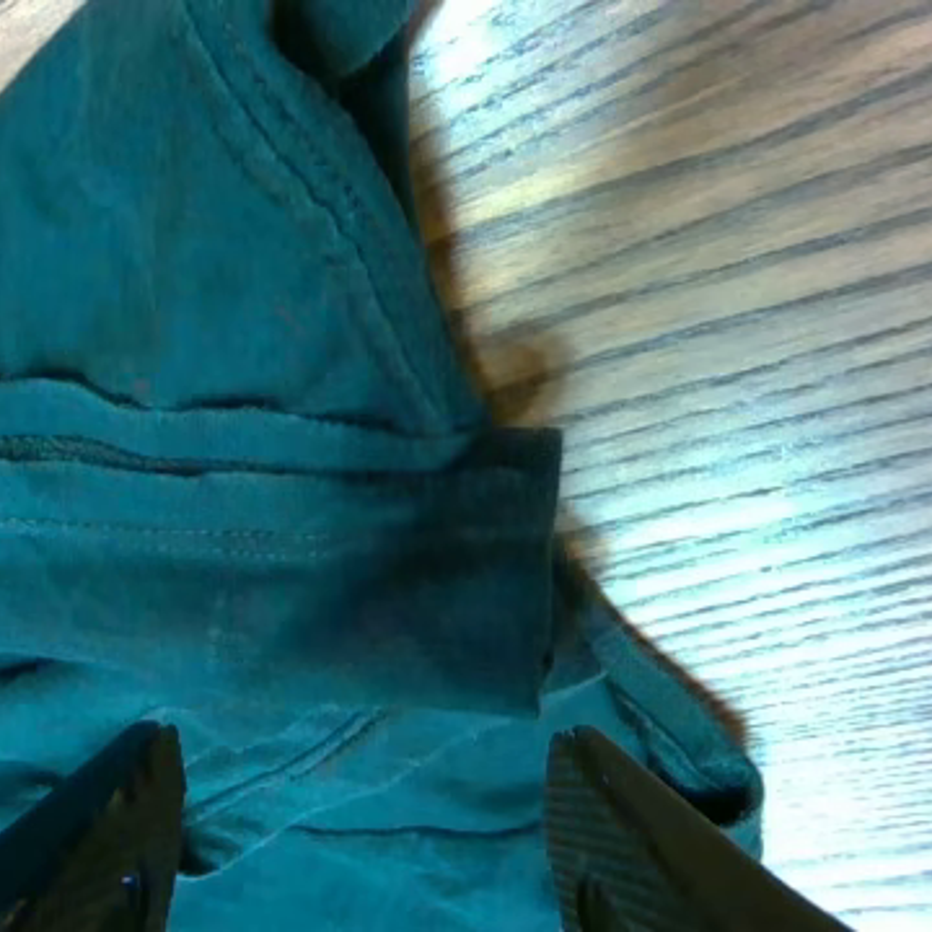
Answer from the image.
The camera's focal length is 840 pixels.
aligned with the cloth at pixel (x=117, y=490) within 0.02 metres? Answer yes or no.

No.

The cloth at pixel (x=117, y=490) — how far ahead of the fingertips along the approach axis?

6.4 centimetres.

